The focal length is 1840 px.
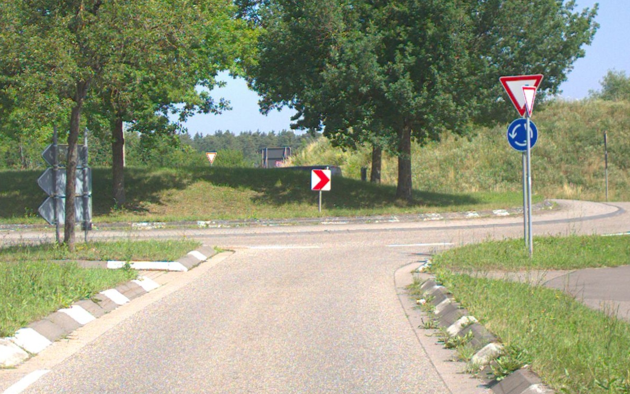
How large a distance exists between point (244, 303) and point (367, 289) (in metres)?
3.49

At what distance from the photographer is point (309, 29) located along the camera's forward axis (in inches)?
1875

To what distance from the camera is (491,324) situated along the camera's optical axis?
679 inches

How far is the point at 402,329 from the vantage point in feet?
59.8

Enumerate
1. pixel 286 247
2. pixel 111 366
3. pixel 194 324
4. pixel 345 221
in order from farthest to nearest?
pixel 345 221
pixel 286 247
pixel 194 324
pixel 111 366

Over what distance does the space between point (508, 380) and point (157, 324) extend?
20.1 feet

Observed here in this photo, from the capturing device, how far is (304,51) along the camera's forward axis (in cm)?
4797

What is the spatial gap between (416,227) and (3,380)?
2989cm

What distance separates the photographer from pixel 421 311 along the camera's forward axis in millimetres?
20710

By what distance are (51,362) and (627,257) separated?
18.6 meters

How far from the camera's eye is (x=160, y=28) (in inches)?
1153

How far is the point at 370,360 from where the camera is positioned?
1524 cm

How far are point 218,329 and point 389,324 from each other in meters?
1.93

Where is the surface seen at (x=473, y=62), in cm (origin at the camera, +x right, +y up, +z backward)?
(399, 333, -4629)

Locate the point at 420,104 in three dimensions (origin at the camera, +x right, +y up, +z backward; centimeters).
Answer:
(266, 232, -4638)

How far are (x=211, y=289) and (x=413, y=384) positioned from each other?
38.3 feet

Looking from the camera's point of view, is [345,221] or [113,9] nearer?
[113,9]

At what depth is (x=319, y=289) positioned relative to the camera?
25.1m

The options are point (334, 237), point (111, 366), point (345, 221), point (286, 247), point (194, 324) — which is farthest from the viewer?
point (345, 221)

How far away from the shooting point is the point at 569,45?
47.3m

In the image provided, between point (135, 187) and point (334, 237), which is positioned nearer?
point (334, 237)

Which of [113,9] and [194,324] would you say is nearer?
[194,324]

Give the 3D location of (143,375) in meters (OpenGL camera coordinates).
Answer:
(-1.30, -1.35, -13.95)
